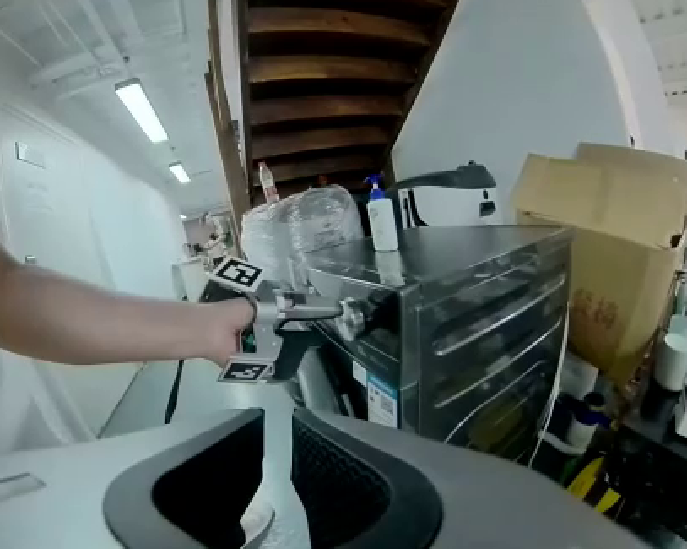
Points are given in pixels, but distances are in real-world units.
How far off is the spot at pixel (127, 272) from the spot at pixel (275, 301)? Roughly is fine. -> Just about 2.5 m.
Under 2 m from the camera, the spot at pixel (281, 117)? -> Yes.
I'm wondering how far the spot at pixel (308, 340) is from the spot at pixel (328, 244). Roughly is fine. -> 0.8 m or so.
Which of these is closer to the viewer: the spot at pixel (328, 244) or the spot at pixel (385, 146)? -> Looks like the spot at pixel (328, 244).
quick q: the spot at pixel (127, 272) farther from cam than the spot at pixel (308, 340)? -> Yes.
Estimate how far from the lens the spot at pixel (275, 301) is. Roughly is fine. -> Roughly 0.3 m from the viewpoint.
